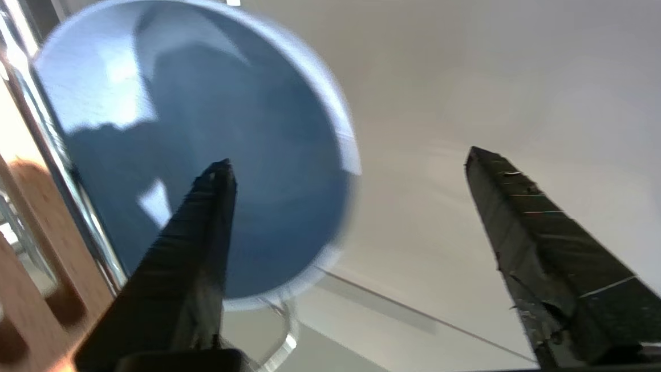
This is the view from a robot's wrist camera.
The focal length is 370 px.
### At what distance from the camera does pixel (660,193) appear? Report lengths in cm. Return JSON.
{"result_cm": 20.0}

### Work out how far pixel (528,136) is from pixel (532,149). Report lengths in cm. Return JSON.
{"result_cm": 0.9}

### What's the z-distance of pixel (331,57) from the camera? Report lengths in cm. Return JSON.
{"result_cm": 27.4}

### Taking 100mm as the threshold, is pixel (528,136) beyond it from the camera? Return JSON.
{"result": true}

